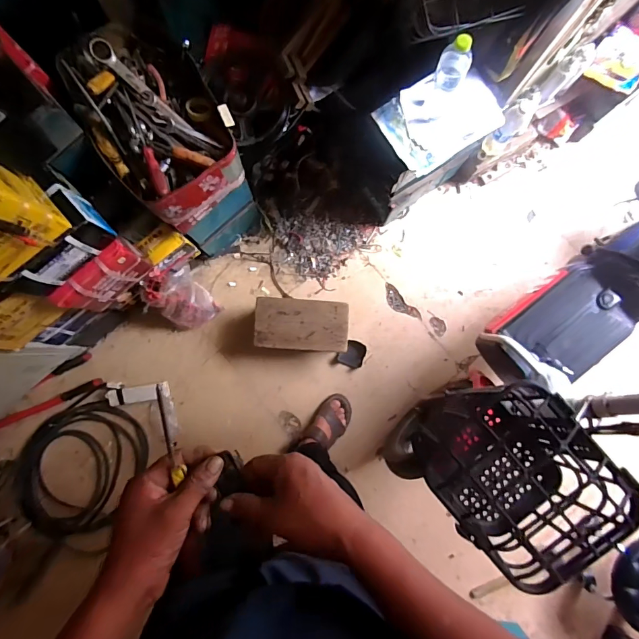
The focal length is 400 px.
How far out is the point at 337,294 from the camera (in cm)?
139.3

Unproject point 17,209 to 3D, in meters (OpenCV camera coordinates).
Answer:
(-0.464, -0.170, 0.617)

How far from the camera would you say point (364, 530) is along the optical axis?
1.216ft

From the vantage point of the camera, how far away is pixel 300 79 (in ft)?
3.608

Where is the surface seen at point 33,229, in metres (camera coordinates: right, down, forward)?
(-0.485, -0.153, 0.679)

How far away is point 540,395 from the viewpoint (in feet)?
2.220

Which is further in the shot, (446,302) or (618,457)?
(618,457)

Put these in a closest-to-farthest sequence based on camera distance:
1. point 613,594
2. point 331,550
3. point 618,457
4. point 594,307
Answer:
point 331,550
point 594,307
point 613,594
point 618,457

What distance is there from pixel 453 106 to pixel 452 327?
2.298 feet

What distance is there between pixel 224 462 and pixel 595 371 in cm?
123.5

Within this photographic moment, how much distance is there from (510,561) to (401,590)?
580 mm

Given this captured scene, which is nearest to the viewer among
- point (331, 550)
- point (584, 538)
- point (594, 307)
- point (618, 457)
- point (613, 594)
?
point (331, 550)

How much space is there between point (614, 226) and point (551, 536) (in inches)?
45.05

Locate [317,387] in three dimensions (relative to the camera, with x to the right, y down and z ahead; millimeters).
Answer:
(-4, 235, 1367)

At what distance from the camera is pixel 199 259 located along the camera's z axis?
1.332m

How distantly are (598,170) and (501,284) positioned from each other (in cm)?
54.5

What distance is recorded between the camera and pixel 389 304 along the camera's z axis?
1.392 metres

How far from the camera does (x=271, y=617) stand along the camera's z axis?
360 millimetres

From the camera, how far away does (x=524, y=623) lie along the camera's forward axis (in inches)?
53.86

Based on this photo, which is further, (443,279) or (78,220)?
(443,279)

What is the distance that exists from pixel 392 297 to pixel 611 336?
647mm

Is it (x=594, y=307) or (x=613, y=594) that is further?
(x=613, y=594)

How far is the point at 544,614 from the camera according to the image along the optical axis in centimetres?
139.9
